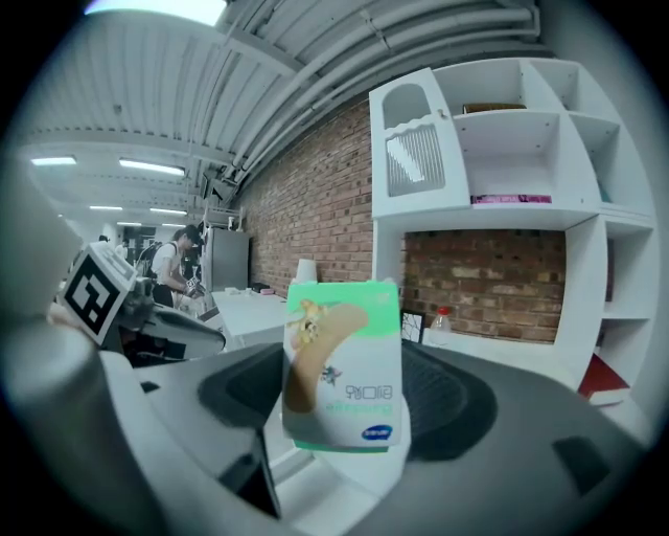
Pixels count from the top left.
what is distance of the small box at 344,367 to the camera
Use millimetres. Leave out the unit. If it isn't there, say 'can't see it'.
78
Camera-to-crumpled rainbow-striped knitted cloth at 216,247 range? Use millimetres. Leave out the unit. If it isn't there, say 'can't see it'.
can't see it
